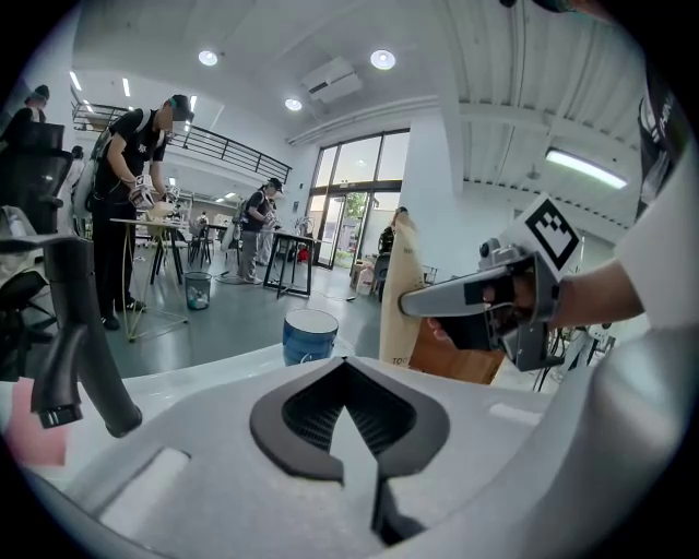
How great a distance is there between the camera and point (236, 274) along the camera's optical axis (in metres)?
2.239

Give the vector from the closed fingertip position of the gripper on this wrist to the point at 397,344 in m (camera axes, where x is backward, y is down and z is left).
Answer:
(-0.049, 0.015, -0.042)

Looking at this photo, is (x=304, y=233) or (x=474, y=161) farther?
(x=304, y=233)

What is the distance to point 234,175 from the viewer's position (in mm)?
4073

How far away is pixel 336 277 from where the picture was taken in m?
4.045

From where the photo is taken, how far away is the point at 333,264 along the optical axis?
196.96 inches

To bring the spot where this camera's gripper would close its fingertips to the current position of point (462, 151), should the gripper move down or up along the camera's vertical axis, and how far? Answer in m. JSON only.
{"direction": "up", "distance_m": 1.741}

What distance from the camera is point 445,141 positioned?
2695mm

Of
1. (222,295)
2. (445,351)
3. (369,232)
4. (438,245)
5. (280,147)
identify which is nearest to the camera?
(445,351)

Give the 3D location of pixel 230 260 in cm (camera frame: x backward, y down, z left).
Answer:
(-315.1, -37.8, 255.4)

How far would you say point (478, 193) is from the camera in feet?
8.311

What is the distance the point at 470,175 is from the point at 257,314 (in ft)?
12.950

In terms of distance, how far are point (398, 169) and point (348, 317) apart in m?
4.025

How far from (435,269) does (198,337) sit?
130.25 inches

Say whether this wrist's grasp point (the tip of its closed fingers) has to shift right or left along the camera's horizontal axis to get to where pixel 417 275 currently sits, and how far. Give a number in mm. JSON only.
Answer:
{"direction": "right", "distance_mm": 66}

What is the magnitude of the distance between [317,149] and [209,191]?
13.570 ft

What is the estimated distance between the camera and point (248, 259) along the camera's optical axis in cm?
207.0

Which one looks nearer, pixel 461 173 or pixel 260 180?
pixel 461 173

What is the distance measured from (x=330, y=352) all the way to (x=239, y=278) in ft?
7.934

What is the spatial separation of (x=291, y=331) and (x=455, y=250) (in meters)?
3.502

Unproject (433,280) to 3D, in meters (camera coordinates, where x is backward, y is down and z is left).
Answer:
(-2.888, 0.044, -1.586)

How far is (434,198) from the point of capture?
3.022m

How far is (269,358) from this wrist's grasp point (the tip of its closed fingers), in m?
0.195

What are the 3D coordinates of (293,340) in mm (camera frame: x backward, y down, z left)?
(-197, 80, 70)

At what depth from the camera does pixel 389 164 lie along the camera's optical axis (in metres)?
3.899

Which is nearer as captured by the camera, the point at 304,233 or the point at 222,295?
the point at 222,295

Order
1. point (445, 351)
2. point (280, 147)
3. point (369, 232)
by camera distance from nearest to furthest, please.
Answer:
point (445, 351)
point (369, 232)
point (280, 147)
